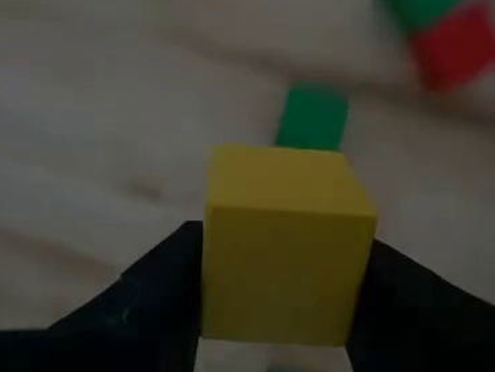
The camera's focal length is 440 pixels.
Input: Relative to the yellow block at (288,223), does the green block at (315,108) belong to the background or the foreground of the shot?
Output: the background
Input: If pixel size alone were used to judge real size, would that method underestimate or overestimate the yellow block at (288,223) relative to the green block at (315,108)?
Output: overestimate
